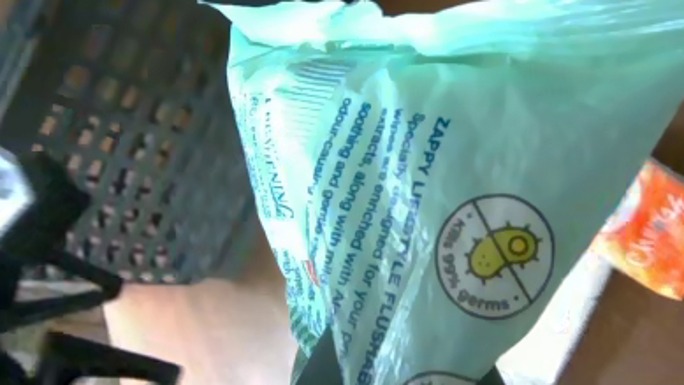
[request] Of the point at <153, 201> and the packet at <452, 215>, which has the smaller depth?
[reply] the packet at <452, 215>
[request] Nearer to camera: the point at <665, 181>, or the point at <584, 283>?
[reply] the point at <665, 181>
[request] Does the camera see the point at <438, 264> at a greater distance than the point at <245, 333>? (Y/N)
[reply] N
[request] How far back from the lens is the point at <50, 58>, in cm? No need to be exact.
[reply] 42 centimeters
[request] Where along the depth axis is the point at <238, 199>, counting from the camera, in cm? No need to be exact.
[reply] 60 centimeters
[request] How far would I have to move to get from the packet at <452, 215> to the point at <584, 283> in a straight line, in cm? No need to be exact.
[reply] 27 centimeters
